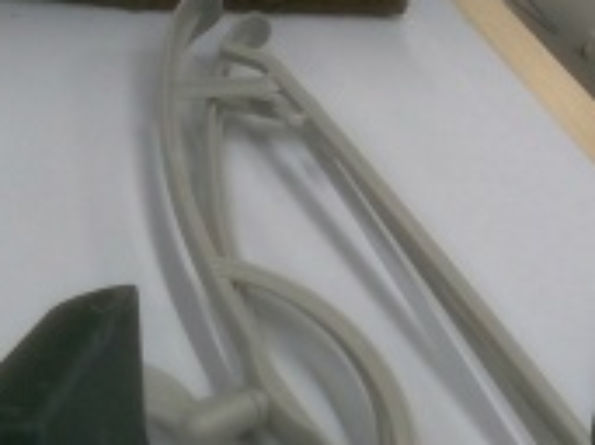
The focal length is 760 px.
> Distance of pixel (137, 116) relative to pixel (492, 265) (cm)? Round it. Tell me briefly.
The distance from pixel (492, 265) to pixel (137, 116) is 18cm.
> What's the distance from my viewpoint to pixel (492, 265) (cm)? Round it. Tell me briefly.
From the viewpoint of this photo, pixel (492, 265) is 37cm away.
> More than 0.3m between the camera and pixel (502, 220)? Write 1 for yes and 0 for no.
1
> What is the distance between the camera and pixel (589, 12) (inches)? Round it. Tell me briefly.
From the lens, pixel (589, 12) is about 95in away.
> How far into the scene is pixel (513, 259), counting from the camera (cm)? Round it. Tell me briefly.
Pixel (513, 259) appears at a camera distance of 37cm.
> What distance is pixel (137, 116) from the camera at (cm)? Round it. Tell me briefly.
Seen from the camera, pixel (137, 116) lies at a depth of 36cm.
